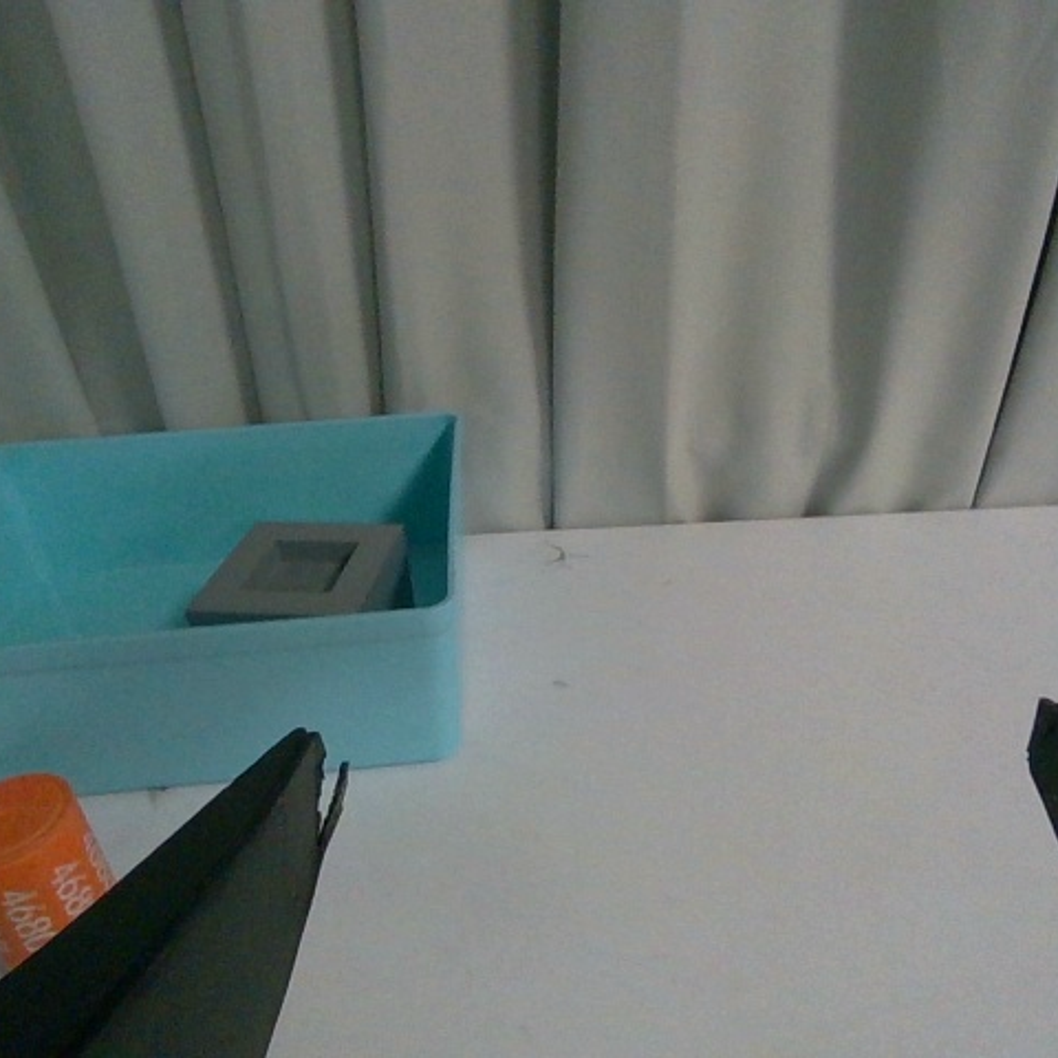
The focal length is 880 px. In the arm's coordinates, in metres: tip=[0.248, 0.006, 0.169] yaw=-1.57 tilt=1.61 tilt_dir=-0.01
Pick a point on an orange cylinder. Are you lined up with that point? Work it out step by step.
Orange cylinder: at (20, 849)
Going straight down, the gripper lands: below the image
Error right in the image ≈ -0.211 m
Error up in the image ≈ 0.146 m
Image right, in the arm's axes = (cos(yaw), sin(yaw)) = (cos(-1.57), sin(-1.57)) = (0.001, -1.000)
Image up, in the arm's axes = (-sin(yaw), cos(yaw)) = (1.000, 0.001)
Move = error right * image right + error up * image up = -0.211 * (0.001, -1.000) + 0.146 * (1.000, 0.001) = (0.146, 0.211) m
Goal = tip + move = (0.248, 0.006) + (0.146, 0.211) = (0.394, 0.217) m
Distance to move = sqrt(0.146^2 + 0.211^2) = 0.257 m
Lined up (within 0.02 m)? 0.257 >= 0.02, so no
